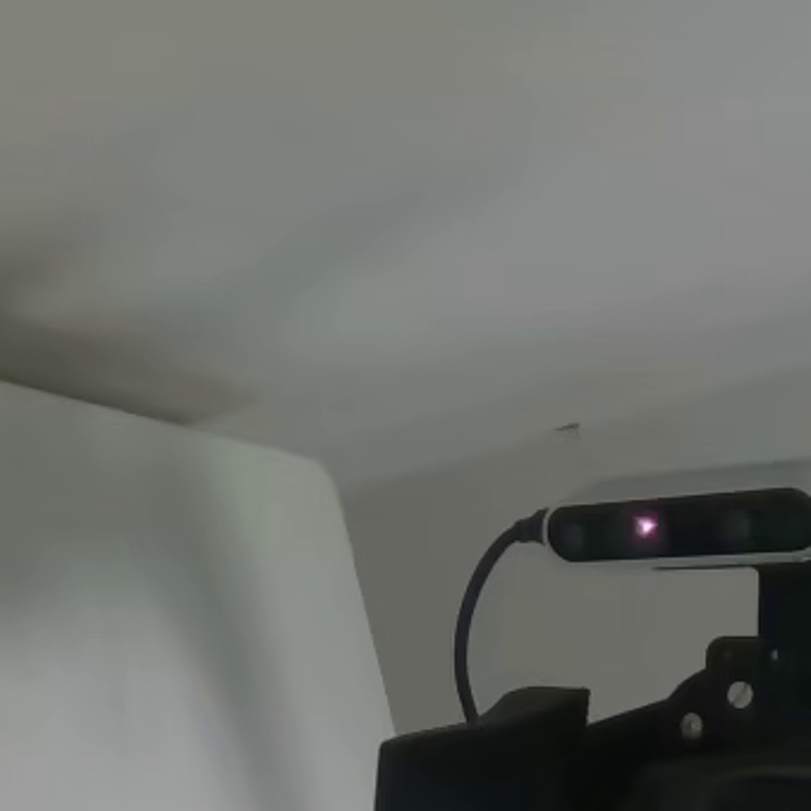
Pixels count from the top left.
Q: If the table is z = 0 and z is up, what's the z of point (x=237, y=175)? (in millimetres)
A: Around 102 mm
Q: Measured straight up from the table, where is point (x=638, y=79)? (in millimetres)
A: Around 216 mm
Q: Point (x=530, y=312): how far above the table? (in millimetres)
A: Around 135 mm
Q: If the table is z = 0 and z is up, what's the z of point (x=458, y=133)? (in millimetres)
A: Around 163 mm
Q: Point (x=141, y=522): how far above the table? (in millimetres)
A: Around 0 mm
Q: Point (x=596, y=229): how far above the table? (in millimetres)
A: Around 178 mm
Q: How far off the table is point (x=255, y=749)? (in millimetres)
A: Around 0 mm
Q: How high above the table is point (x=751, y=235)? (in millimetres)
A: Around 225 mm
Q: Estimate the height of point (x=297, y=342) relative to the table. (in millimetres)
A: Around 55 mm
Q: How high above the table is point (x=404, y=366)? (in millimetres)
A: Around 74 mm
